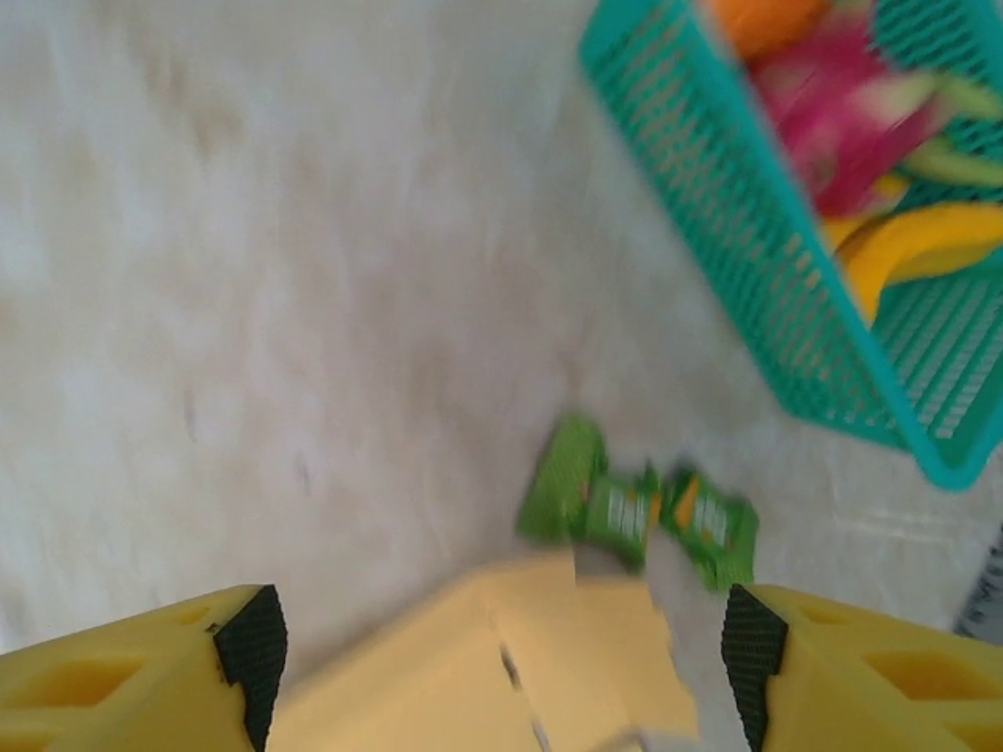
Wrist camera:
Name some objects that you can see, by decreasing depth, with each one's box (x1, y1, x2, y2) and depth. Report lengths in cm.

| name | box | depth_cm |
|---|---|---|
| teal plastic basket | [580, 0, 1003, 490] | 39.7 |
| yellow banana | [829, 204, 1003, 324] | 37.3 |
| green candy wrapper | [660, 468, 759, 591] | 35.8 |
| green candy wrapper | [581, 467, 661, 570] | 32.6 |
| pink dragon fruit | [752, 14, 950, 216] | 31.8 |

